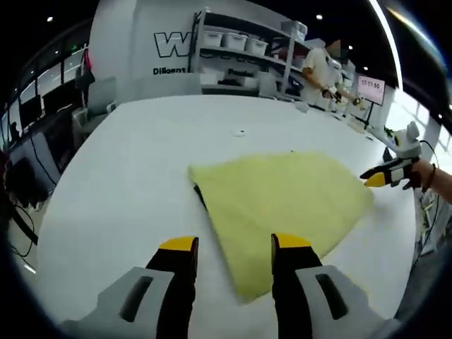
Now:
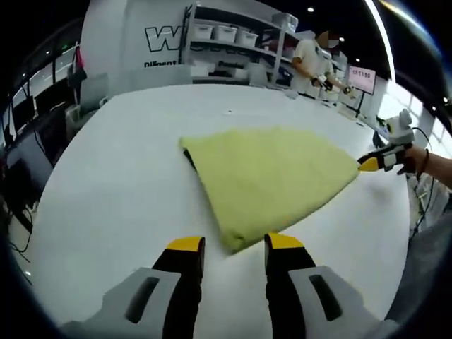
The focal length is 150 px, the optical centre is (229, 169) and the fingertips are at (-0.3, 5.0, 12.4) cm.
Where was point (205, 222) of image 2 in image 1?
[218, 267]
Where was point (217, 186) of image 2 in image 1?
[228, 227]
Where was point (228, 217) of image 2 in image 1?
[241, 265]
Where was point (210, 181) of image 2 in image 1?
[221, 221]
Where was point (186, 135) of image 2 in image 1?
[196, 164]
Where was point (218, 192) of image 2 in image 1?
[229, 233]
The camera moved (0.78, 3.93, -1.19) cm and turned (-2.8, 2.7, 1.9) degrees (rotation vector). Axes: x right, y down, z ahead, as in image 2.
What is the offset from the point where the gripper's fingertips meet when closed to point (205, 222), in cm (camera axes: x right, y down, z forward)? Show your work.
In image 1: (218, 267)
Lens distortion: too large to triangulate
Depth ≈ 14.6 cm
Right of the camera ≈ -2.4 cm
Down from the camera ≈ 5.4 cm
From the fingertips = (right, down, depth) - fingertips = (-2.4, 5.4, 14.6) - (-0.3, 5.0, 12.4) = (-2.1, 0.4, 2.2) cm
Is that point where the fingertips would close? no
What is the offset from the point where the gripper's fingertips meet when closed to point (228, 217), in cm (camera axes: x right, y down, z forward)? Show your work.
In image 1: (241, 265)
Lens distortion: too large to triangulate
Depth ≈ 14.8 cm
Right of the camera ≈ -0.1 cm
Down from the camera ≈ 4.9 cm
From the fingertips = (right, down, depth) - fingertips = (-0.1, 4.9, 14.8) - (-0.3, 5.0, 12.4) = (0.2, -0.1, 2.4) cm
Is that point where the fingertips would close? no
